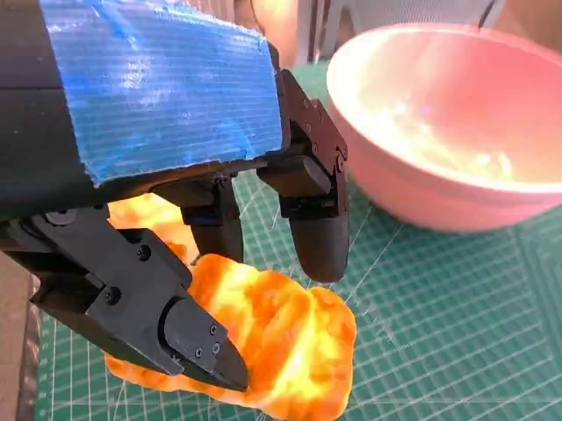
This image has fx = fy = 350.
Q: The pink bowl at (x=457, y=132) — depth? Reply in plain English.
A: From the viewpoint of this photo, the pink bowl at (x=457, y=132) is 320 millimeters away.
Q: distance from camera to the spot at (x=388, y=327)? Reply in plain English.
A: In this image, the depth of the spot at (x=388, y=327) is roughly 225 millimeters.
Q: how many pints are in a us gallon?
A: 8 pints
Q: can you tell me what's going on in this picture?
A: a black robotic gripper with blue tape on it is reaching down to a bright orange cloth-like item on a green gridded mat, with a pink bowl beside it.
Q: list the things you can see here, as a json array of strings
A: ["black robotic gripper", "blue tape", "orange cloth-like item", "pink bowl", "green cutting mat"]
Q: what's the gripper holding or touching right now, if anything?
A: looks like a soft orange cloth
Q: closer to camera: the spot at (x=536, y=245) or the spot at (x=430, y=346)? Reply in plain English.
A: Of the spot at (x=536, y=245) and the spot at (x=430, y=346), the lower depth value goes to the spot at (x=430, y=346).
